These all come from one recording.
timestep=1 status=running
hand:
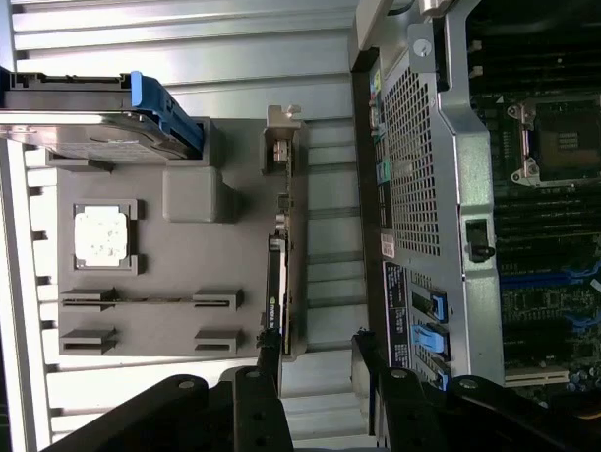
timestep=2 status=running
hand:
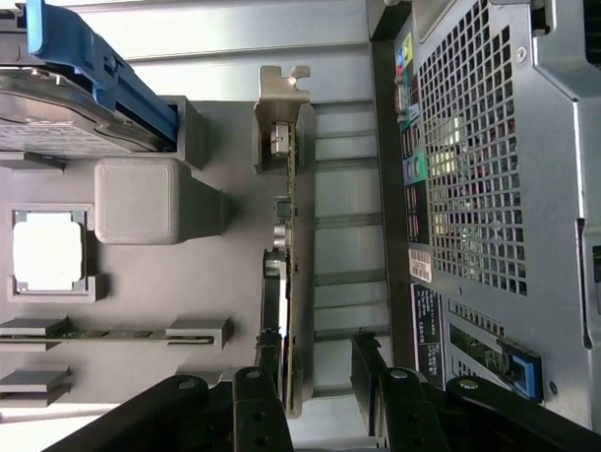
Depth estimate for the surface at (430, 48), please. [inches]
approx. 7.8 inches
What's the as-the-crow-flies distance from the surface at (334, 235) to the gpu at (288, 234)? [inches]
approx. 3.5 inches
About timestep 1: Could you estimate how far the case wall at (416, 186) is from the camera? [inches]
approx. 9.2 inches
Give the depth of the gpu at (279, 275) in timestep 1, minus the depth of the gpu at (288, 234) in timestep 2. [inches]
2.9 inches
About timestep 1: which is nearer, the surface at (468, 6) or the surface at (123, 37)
the surface at (468, 6)
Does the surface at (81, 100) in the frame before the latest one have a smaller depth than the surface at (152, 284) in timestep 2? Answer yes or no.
yes
